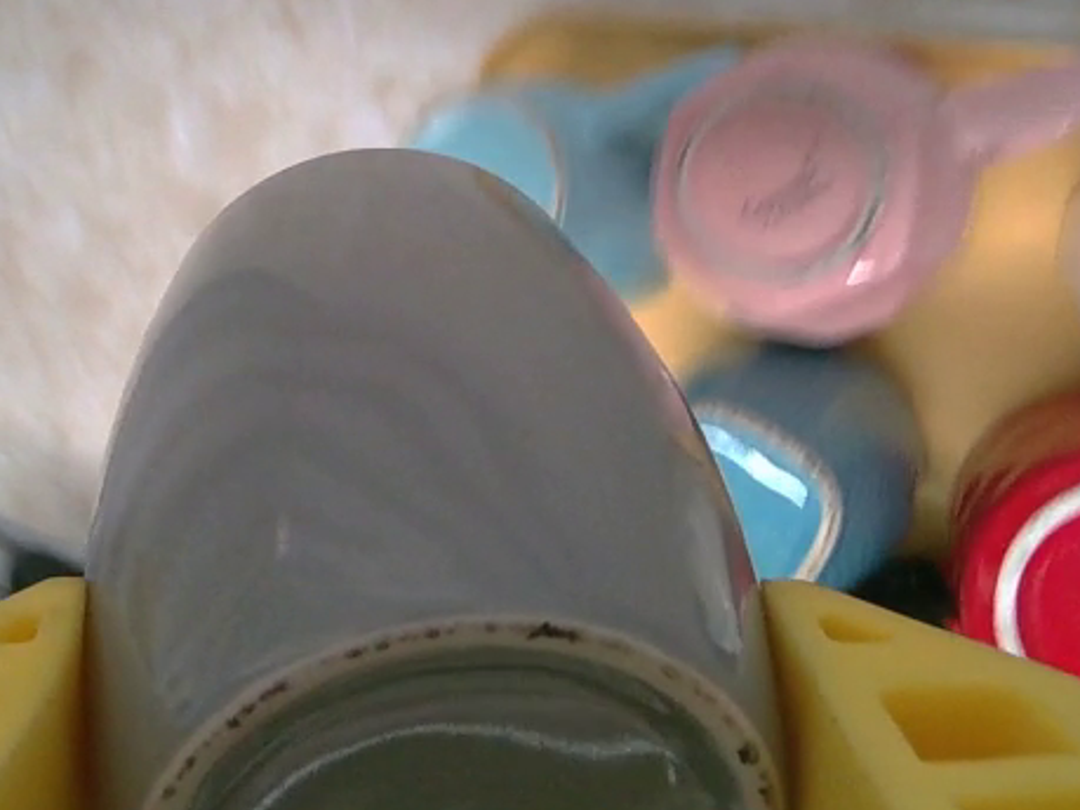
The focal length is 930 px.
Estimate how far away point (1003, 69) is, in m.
0.28
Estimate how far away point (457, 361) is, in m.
0.08
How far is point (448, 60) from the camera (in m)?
0.39
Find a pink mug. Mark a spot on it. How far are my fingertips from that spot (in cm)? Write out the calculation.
Where the fingertips would meet: at (411, 640), depth ~ 9.3 cm
Pink mug: at (820, 168), depth ~ 21.1 cm
Ahead = object depth - fingertip depth = 21.1 - 9.3 = 11.8 cm
Right of the fingertips ~ 9.4 cm
Down from the fingertips ~ -6.3 cm
Straight-line distance = sqrt(ahead**2 + right**2 + down**2) = sqrt(11.8**2 + 9.4**2 + (-6.3)**2) = 16.3 cm
